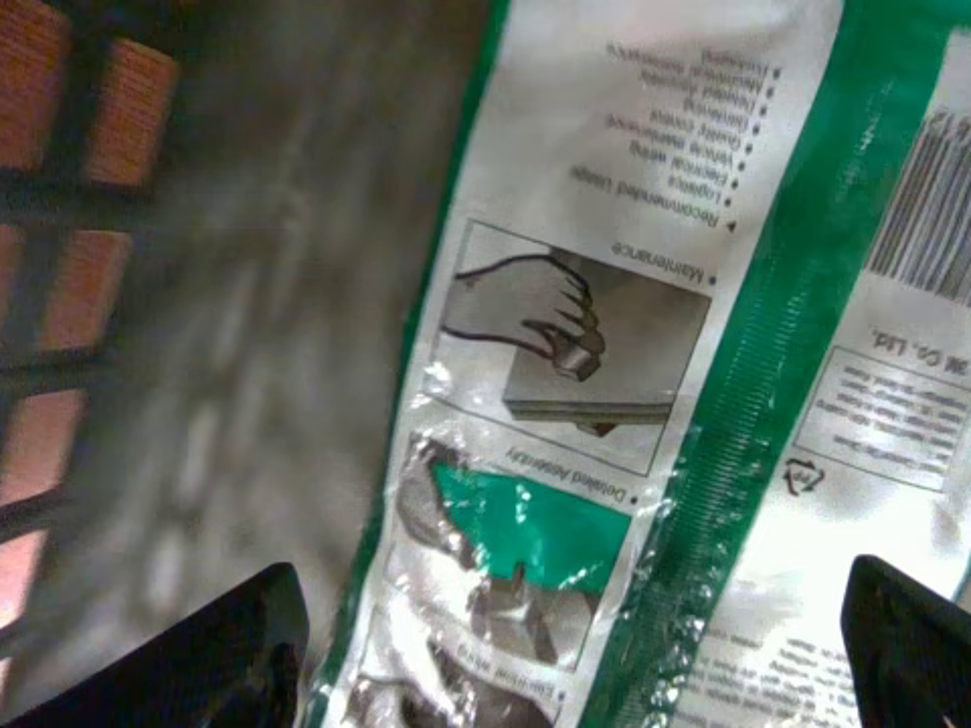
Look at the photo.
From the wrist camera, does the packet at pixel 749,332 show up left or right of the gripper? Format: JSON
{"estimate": "right"}

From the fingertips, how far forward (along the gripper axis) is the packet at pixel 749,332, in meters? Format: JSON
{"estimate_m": 0.050}

